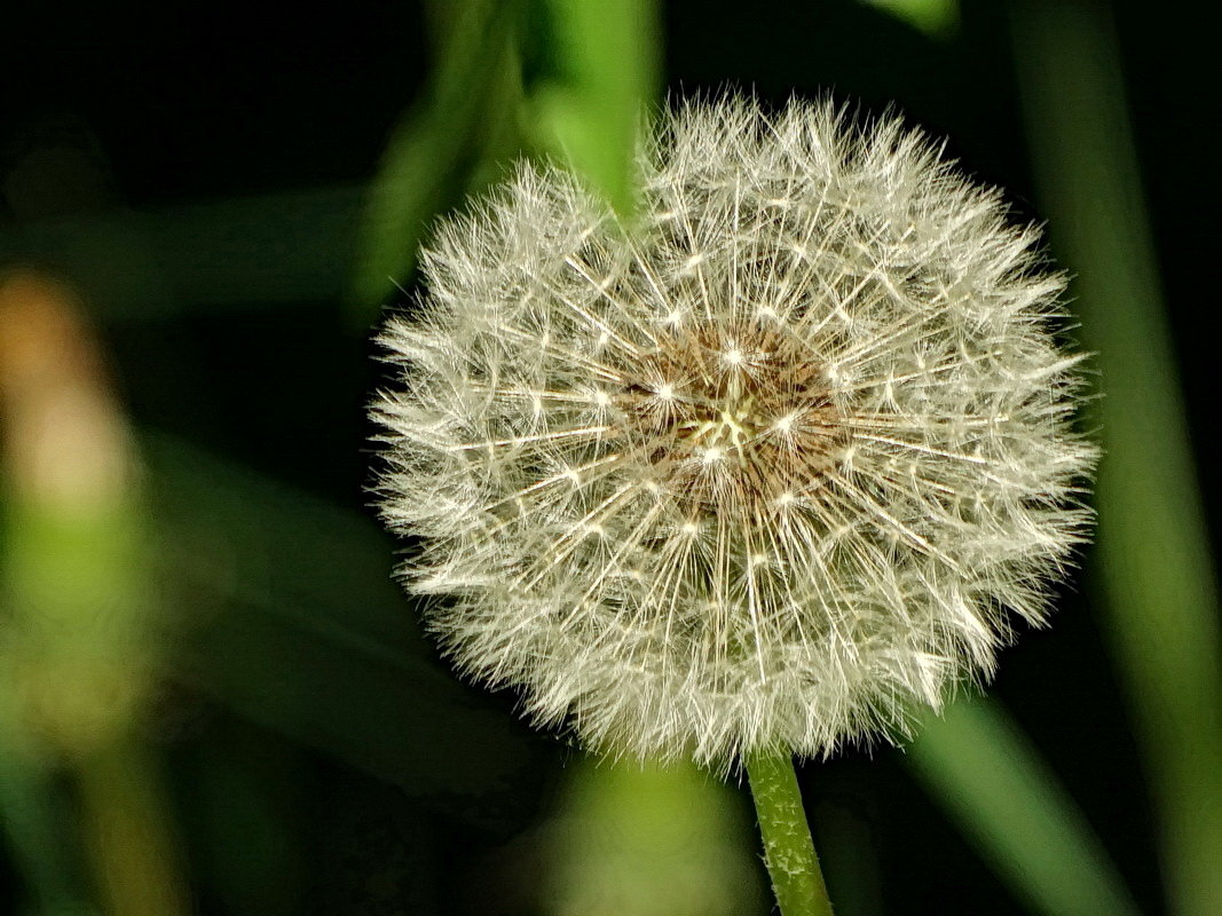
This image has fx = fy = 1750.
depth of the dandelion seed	4.3in
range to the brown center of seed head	4.3in
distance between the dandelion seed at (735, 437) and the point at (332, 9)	1.9in
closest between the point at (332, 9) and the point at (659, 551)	The point at (659, 551)
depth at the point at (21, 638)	5.3in
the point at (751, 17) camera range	5.1in
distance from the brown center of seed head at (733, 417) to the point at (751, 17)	1.4in
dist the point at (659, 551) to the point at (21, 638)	2.2in
